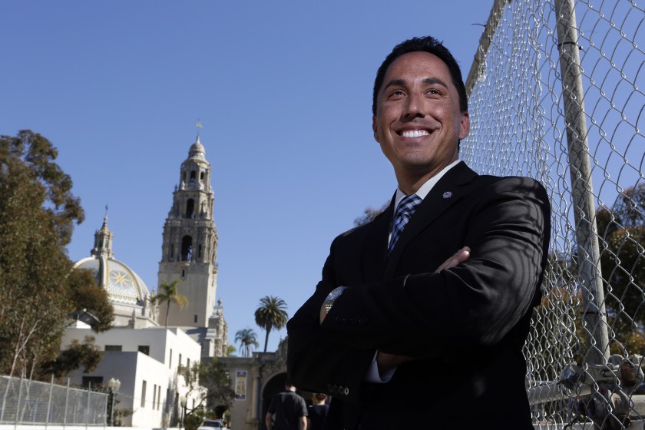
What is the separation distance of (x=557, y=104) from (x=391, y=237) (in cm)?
130

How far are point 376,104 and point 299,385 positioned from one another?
0.97m

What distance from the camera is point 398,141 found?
6.48 ft

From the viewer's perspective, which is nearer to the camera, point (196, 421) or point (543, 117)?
point (543, 117)

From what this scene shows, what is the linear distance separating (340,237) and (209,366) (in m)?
60.0

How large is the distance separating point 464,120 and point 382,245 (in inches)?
19.8

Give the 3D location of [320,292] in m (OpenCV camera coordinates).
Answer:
(-0.01, 0.25, 2.09)

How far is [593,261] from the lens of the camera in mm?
2400

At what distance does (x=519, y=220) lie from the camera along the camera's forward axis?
1.63m

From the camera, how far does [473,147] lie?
5.03 meters

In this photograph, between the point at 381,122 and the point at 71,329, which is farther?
the point at 71,329

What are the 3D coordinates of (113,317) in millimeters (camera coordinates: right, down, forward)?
(-14768, 7235, 45688)

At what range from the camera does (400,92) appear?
80.1 inches

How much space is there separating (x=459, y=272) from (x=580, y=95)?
4.74 ft

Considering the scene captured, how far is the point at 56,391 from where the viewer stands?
64.1ft

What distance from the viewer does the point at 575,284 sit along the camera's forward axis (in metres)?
2.61

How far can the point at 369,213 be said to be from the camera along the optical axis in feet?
81.1

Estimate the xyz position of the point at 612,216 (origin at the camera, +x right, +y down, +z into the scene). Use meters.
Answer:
(0.95, 0.00, 2.12)

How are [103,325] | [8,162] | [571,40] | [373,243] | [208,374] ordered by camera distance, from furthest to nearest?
[208,374] > [103,325] > [8,162] > [571,40] > [373,243]

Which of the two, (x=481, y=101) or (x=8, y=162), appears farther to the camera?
(x=8, y=162)

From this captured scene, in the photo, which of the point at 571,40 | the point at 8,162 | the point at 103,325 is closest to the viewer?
the point at 571,40

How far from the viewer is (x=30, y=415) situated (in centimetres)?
1761

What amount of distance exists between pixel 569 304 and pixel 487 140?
202 centimetres
